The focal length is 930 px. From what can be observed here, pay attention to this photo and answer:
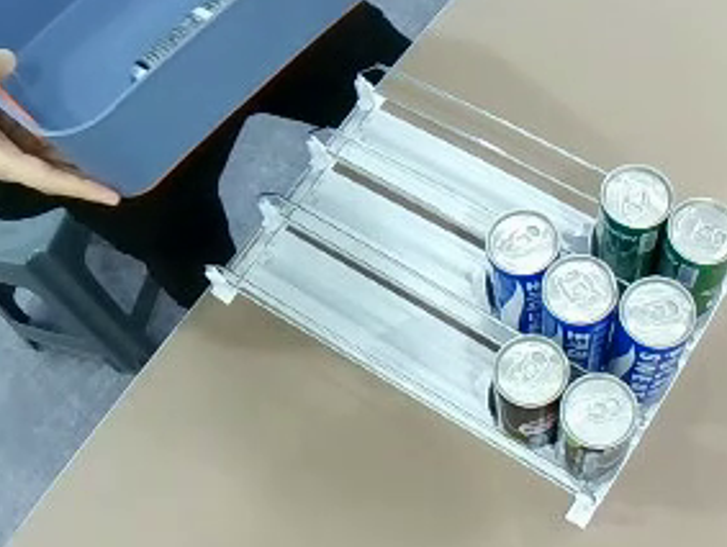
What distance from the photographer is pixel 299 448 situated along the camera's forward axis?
2.448 ft

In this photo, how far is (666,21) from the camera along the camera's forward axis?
2.810 ft

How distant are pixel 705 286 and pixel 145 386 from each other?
475mm

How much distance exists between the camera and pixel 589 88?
0.838 metres

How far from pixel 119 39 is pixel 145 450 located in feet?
1.131

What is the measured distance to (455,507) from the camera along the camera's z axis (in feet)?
2.312

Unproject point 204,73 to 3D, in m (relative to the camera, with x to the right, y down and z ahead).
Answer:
(-0.103, -0.132, 0.589)

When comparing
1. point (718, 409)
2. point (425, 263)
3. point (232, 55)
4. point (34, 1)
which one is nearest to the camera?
point (232, 55)

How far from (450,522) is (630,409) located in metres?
0.189

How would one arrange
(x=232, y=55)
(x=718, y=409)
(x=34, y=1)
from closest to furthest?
1. (x=232, y=55)
2. (x=34, y=1)
3. (x=718, y=409)

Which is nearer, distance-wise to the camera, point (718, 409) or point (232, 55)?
point (232, 55)

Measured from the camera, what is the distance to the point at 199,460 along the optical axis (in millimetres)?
756

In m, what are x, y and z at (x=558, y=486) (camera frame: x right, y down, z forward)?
(0.154, 0.165, 0.697)

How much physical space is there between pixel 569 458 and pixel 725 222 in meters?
0.204

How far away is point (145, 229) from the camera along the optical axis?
1.093 metres

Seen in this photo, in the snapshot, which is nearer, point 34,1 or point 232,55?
point 232,55

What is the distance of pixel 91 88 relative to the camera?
0.669 meters

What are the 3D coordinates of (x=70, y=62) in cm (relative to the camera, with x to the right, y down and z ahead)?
(-22.1, -16.3, 66.8)

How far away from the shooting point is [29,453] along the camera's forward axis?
1.765 meters

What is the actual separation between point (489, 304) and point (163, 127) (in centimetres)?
31.5

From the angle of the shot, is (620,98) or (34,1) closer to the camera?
(34,1)

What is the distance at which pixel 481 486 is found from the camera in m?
0.708

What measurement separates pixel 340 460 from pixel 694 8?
55.8cm
